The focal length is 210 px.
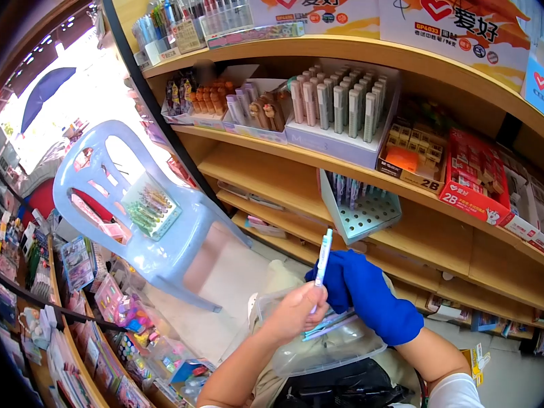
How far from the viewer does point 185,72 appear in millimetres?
476

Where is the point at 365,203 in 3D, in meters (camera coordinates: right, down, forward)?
(0.213, -0.001, 0.447)

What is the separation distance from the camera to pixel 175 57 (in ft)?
1.141

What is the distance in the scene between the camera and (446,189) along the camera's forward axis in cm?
21.4

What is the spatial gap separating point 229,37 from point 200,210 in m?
0.562

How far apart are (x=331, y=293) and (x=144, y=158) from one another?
818mm

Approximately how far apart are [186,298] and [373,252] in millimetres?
689

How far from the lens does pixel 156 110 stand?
0.550 metres

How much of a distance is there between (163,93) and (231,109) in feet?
1.142

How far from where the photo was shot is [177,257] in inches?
24.50

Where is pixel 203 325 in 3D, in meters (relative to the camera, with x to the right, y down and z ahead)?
(-0.349, 0.592, 0.862)

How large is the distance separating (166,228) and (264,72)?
24.86 inches

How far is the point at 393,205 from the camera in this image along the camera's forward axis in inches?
17.01

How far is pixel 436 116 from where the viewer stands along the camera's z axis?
1.000 ft

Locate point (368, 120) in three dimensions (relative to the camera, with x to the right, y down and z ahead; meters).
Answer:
(0.127, -0.113, 0.243)

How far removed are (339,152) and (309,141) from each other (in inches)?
2.10

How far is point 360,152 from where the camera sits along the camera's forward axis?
28.3 cm

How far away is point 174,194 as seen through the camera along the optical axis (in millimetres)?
782
